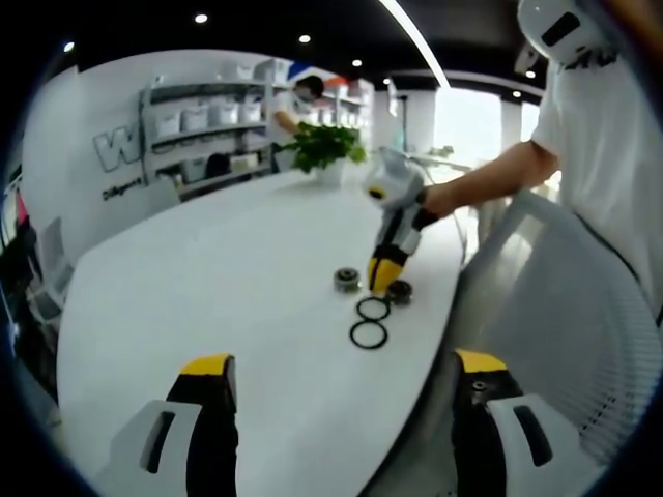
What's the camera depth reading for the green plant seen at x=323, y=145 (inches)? 32.7in
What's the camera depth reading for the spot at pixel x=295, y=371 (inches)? 8.2in
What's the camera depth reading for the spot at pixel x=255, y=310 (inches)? 11.4in
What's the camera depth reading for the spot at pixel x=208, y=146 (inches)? 85.8in
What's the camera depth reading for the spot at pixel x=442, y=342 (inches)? 10.1in
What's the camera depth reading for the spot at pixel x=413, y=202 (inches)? 11.3in
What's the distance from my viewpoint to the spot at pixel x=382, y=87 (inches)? 162.6in
